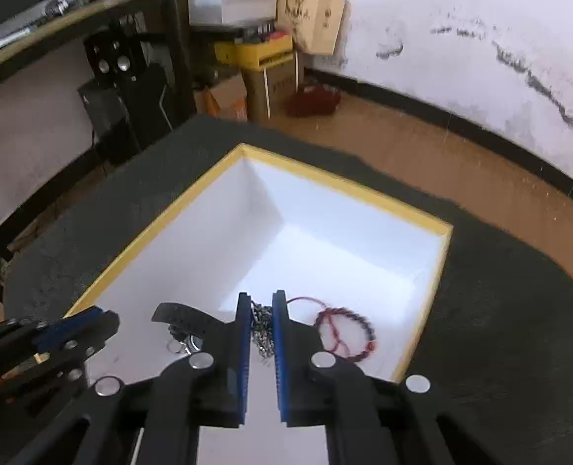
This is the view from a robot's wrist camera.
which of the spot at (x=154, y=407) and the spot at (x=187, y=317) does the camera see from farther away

The spot at (x=187, y=317).

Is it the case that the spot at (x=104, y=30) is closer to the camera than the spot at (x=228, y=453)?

No.

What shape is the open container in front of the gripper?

It is a rectangular box with an open top.

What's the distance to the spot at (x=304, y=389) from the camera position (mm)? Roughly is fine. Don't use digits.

Seventy-four millimetres.

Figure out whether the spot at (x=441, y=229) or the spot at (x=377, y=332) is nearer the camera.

The spot at (x=441, y=229).

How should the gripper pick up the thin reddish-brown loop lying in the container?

Pinch one side of the loop gently and lift it straight up so it clears the container's walls.

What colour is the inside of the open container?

White

